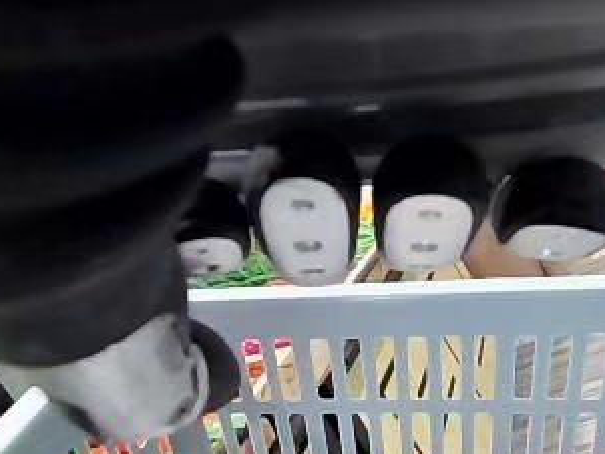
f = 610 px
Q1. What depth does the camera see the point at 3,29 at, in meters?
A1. 0.049 meters, roughly.

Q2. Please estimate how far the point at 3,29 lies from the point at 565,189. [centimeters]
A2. I get 7.2 centimeters.

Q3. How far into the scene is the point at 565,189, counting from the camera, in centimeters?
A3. The point at 565,189 sits about 8.6 centimeters away.

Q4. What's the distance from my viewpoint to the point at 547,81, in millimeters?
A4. About 80 millimeters from the camera.

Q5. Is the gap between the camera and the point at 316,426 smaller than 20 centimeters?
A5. No.

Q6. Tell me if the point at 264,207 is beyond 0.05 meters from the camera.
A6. Yes.

